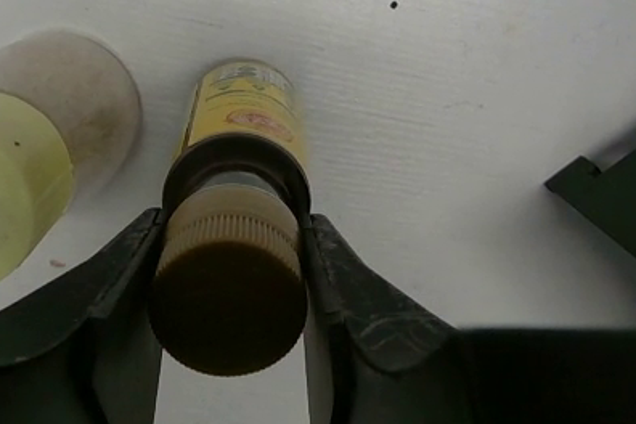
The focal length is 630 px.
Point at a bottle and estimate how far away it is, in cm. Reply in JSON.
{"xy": [227, 307], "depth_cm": 11.0}
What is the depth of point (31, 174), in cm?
15.8
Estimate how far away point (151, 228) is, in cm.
12.9
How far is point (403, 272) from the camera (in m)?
0.281
